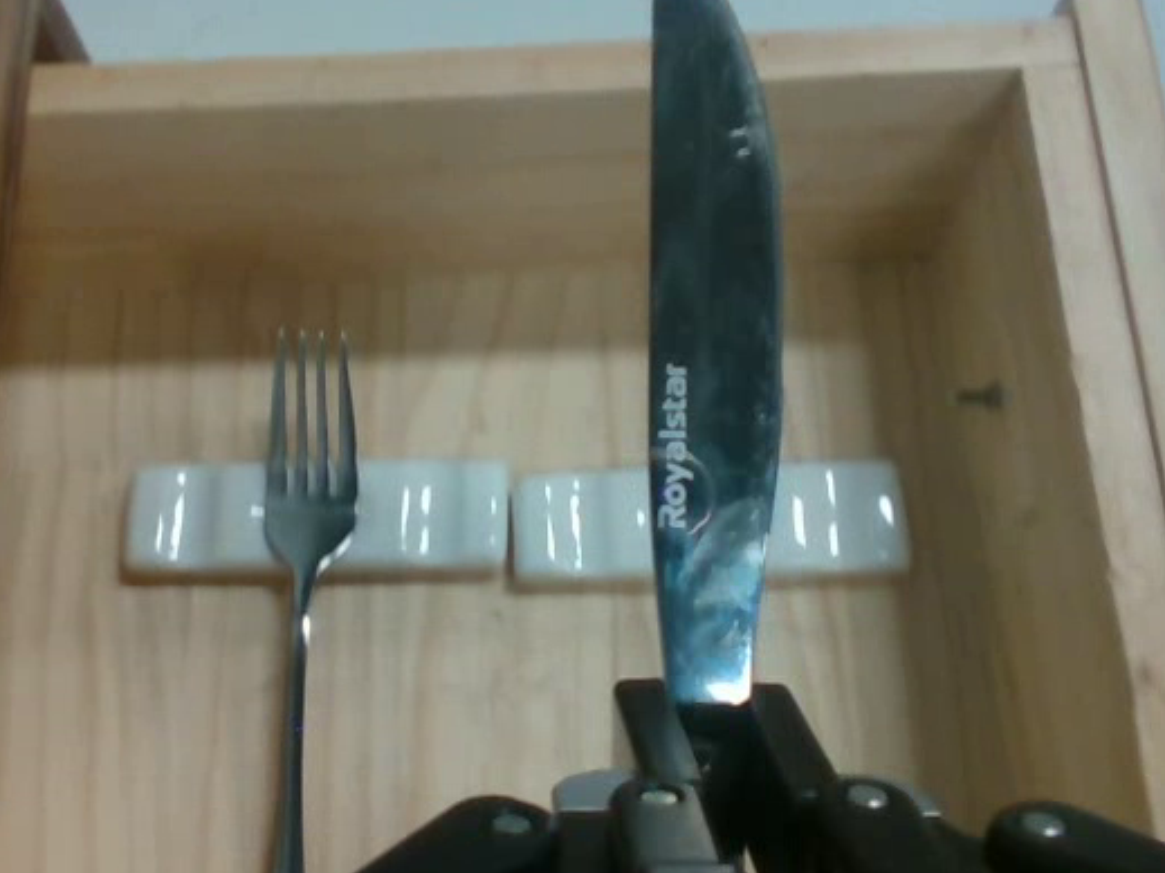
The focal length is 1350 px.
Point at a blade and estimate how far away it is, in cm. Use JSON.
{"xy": [712, 402], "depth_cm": 17.5}
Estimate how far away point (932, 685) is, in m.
0.392
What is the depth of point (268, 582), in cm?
41.6
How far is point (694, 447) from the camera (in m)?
0.176
